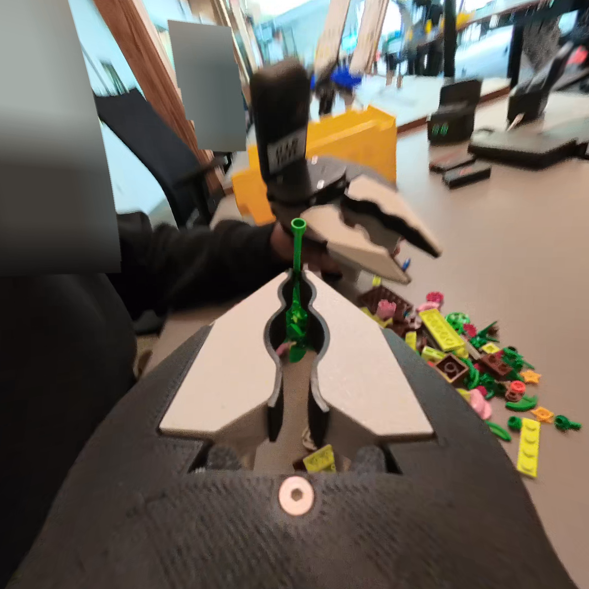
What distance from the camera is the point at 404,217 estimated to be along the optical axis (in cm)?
20.9

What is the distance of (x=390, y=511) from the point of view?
0.047 meters

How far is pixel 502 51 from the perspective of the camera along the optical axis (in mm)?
4393

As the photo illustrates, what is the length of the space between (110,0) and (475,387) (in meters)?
2.139

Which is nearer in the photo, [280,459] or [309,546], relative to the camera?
[309,546]

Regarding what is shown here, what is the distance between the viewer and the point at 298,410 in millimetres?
227

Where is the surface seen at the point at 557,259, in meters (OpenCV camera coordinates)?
(0.239, -0.031, 0.257)

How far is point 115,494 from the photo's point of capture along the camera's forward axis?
53 mm

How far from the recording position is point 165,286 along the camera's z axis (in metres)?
0.396

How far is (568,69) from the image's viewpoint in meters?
2.708

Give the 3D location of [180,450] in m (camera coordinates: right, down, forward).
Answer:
(-0.024, 0.033, 0.060)

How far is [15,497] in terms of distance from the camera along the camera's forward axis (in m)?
0.186

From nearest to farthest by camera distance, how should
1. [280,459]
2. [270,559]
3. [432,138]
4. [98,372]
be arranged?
[270,559]
[280,459]
[98,372]
[432,138]

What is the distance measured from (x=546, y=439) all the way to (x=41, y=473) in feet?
1.067

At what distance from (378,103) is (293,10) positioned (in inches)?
219.53

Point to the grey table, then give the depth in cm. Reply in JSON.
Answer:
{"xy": [511, 289], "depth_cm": 24.9}

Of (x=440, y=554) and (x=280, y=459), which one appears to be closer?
(x=440, y=554)

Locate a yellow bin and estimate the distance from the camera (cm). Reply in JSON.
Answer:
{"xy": [345, 141], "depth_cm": 45.4}

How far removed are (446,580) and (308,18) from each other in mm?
6660
